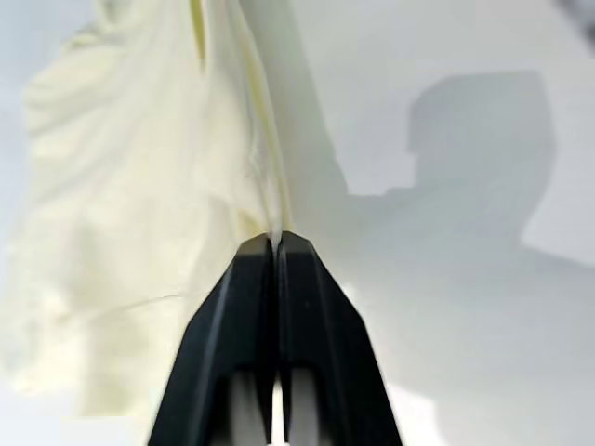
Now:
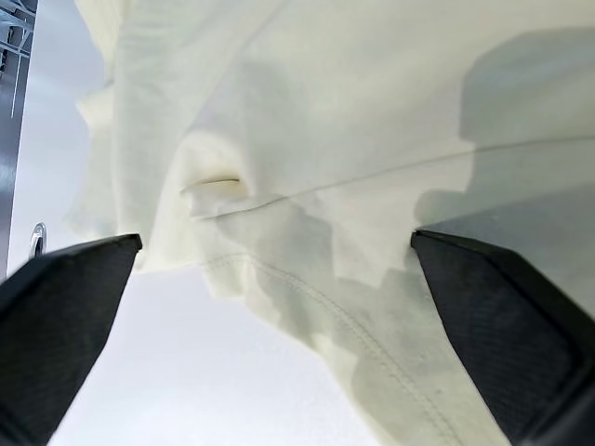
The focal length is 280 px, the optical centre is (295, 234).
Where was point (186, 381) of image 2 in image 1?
out of view
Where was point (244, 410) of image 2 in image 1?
out of view
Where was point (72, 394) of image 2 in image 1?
on the gripper
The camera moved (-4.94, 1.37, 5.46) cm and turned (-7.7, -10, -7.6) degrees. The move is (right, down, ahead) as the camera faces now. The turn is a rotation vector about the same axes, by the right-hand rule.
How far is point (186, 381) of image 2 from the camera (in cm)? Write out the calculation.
In image 1: out of view, so can't triangulate
Estimated depth ≈ 16.6 cm
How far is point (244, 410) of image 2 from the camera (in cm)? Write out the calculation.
In image 1: out of view, so can't triangulate
Estimated depth ≈ 13.7 cm
